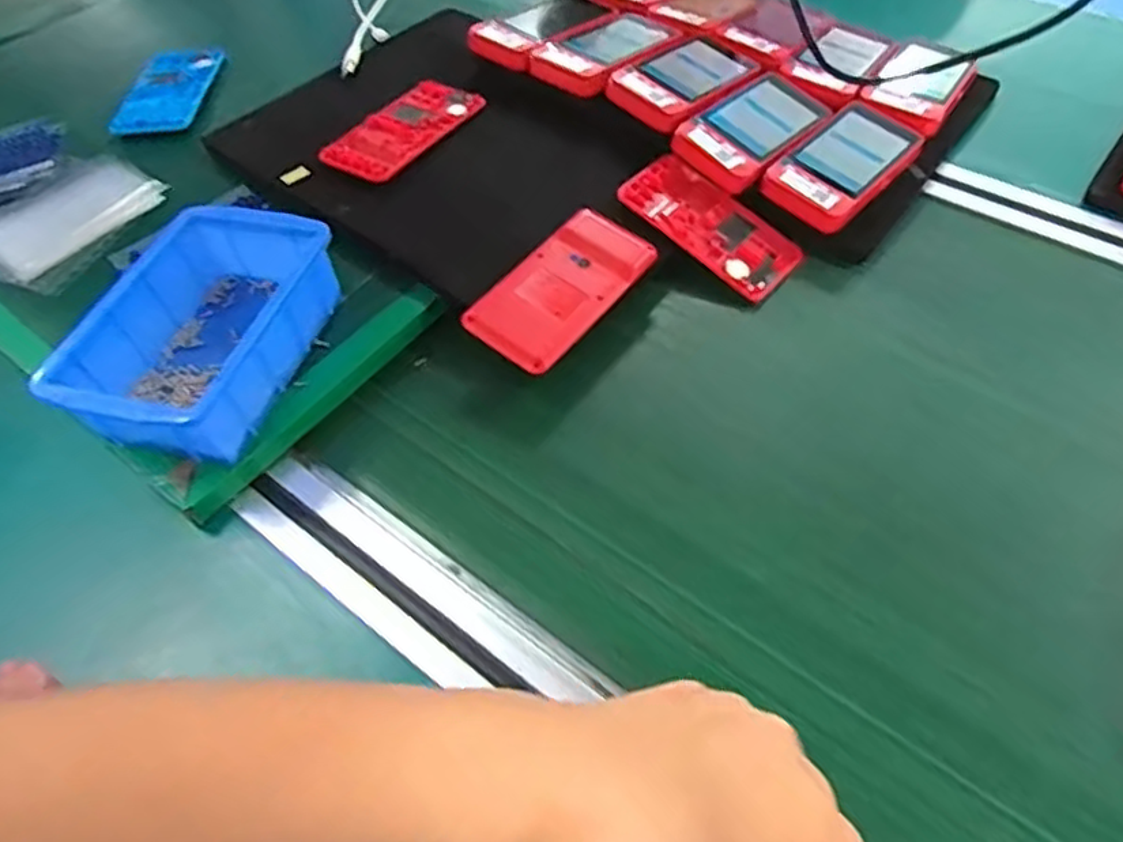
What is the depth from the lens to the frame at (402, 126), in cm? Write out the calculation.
Edges: (319, 160), (485, 101)
True size across the view ≈ 13.0 cm
Apparent size = √((485 - 319)² + (160 - 101)²) = 176 px
Focal length ≈ 800 px
Distance = focal length · true size / apparent size = 800 · 13.0 / 176 = 59.1 cm
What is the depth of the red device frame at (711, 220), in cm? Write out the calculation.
Edges: (639, 172), (782, 282)
True size across the view ≈ 12.1 cm
Apparent size = √((782 - 639)² + (282 - 172)²) = 180 px
Distance = focal length · true size / apparent size = 800 · 12.1 / 180 = 53.8 cm
